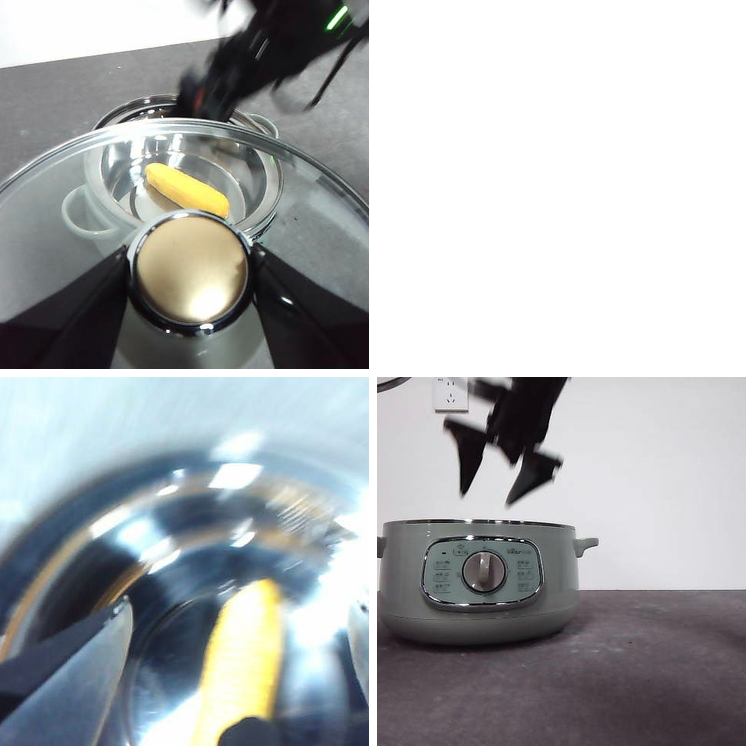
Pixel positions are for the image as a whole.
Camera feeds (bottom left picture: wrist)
What's the approach-axis offset to the corn located at [244, 664] from the fingertips in cm? Use a full sentence.
=> Projected onto the approach axis, the distance from the fingertips to the corn located at [244, 664] comes to 10.1 centimetres.
Compute the lateral displacement of the corn located at [244, 664] from the center of the fingertips. Use cm. Use a full sentence.
=> The left/right gap between the gripper fingers and the corn located at [244, 664] measures 0.2 centimetres to the left.
Is the corn located at [244, 664] higher or lower than the gripper's aim point in the wrist camera, and by what distance in cm? Use a full sentence.
=> In the gripper's frame, the corn located at [244, 664] sits relative to its pointing line, up or down, at 9.5 centimetres down.
